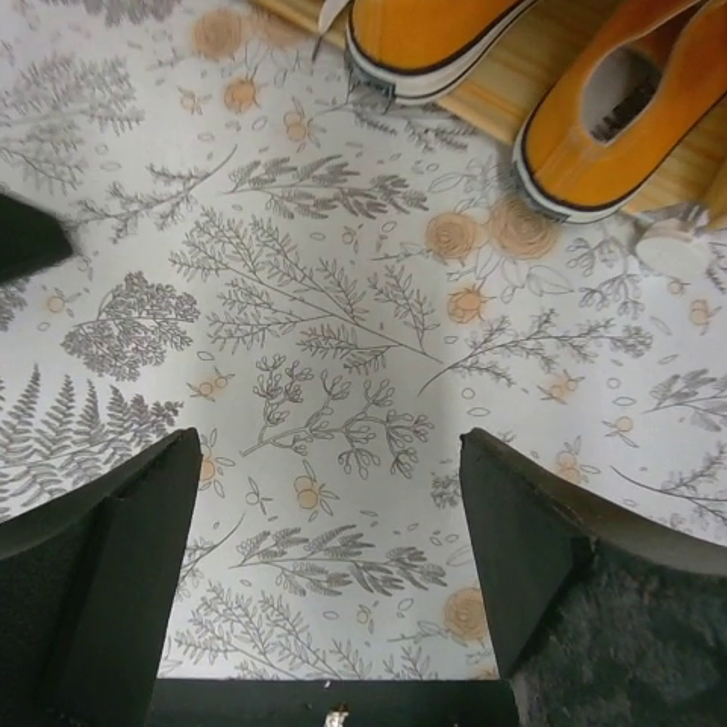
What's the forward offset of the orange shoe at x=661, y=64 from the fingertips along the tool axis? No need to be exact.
The orange shoe at x=661, y=64 is 20 cm ahead.
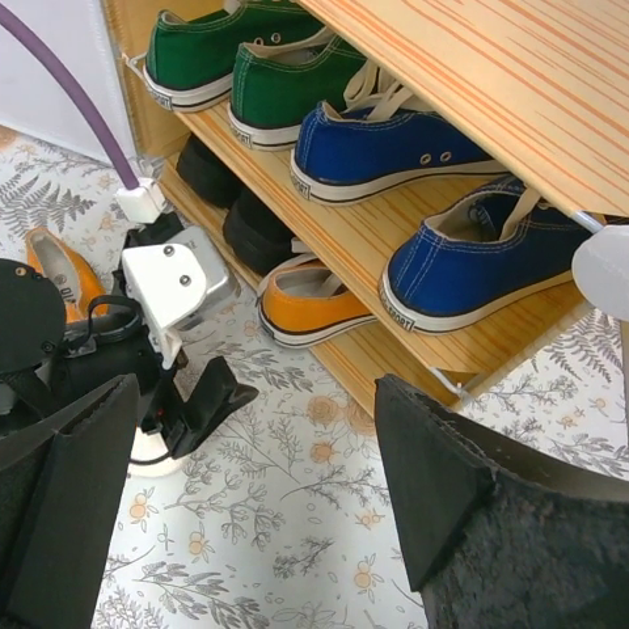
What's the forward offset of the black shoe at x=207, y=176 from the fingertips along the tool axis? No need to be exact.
The black shoe at x=207, y=176 is 37 cm ahead.
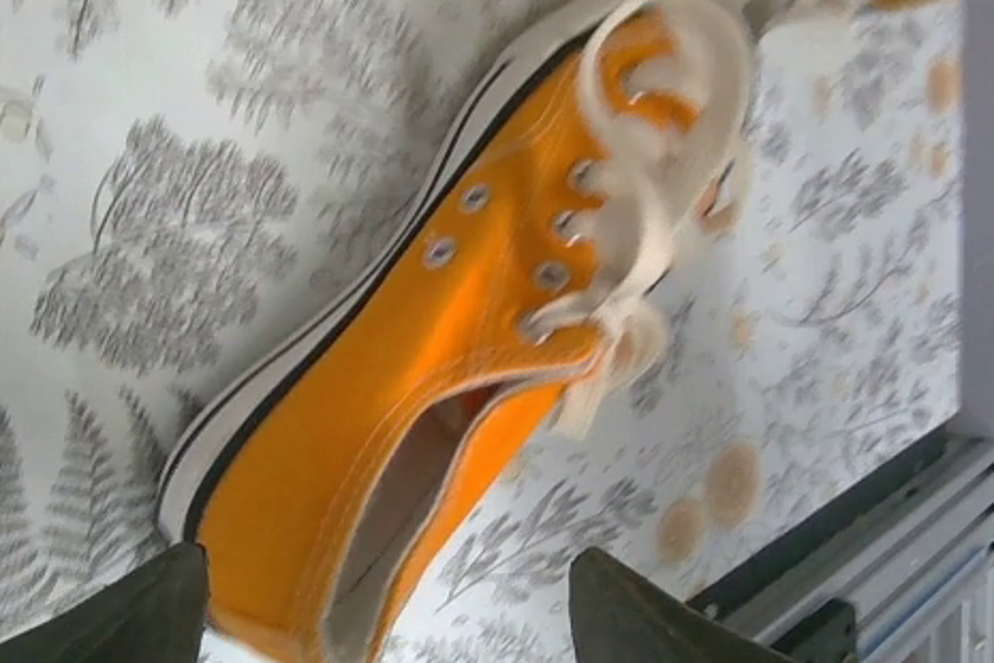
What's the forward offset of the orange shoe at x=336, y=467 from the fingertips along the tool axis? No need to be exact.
The orange shoe at x=336, y=467 is 3 cm ahead.
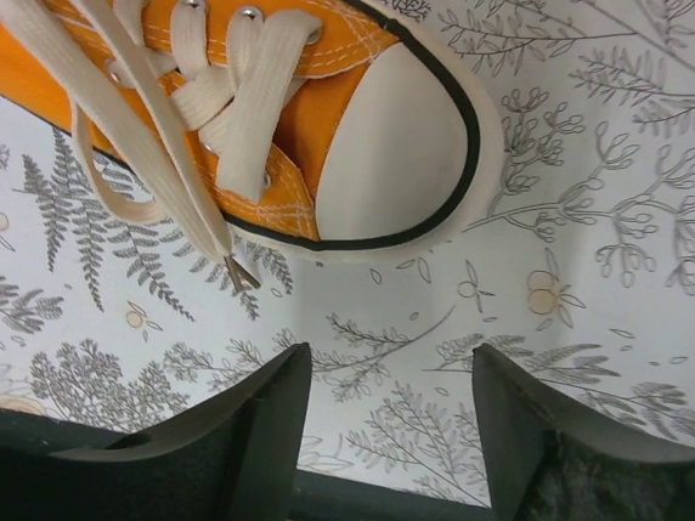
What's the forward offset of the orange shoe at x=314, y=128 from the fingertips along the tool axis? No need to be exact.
The orange shoe at x=314, y=128 is 5 cm ahead.
